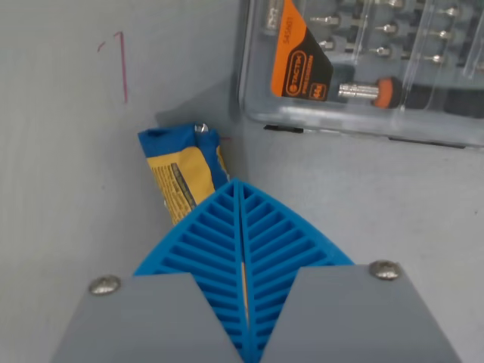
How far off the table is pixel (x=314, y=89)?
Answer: 2.7 cm
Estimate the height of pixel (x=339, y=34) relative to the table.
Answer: 2.1 cm
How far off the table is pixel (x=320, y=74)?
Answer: 2.7 cm
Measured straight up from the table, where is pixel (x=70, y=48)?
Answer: 0.0 cm
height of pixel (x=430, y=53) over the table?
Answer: 2.1 cm
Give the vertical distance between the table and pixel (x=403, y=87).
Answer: 2.2 cm
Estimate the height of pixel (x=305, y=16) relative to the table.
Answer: 2.4 cm
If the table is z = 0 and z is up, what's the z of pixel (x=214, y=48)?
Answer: 0.0 cm
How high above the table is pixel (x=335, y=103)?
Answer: 2.2 cm
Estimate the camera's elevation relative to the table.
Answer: 22.1 cm
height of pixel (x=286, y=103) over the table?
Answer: 2.4 cm
